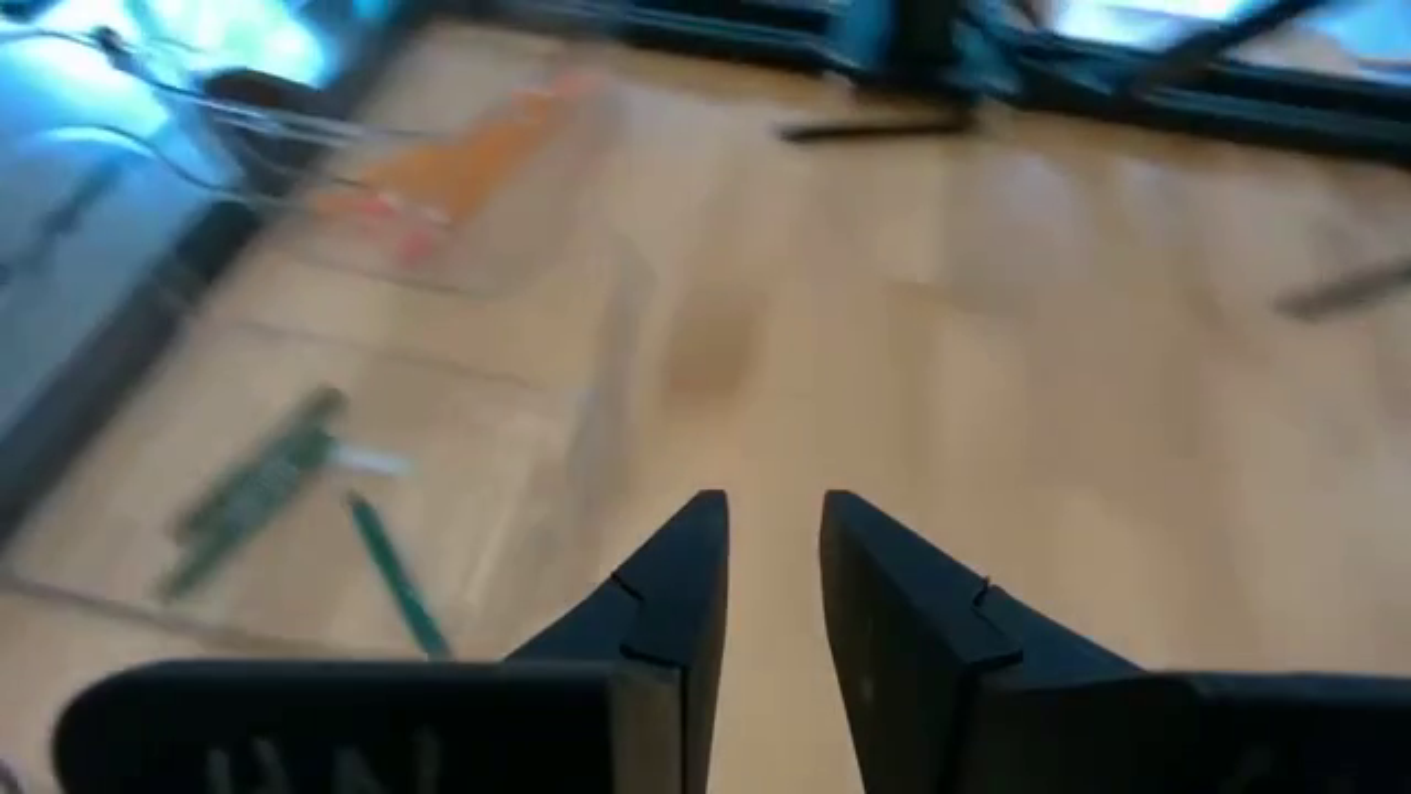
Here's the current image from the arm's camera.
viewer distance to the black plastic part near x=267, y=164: 16.2 inches
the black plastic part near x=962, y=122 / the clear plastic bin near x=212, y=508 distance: 19.2 inches
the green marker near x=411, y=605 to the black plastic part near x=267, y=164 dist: 11.4 inches
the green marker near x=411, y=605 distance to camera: 11.3 inches
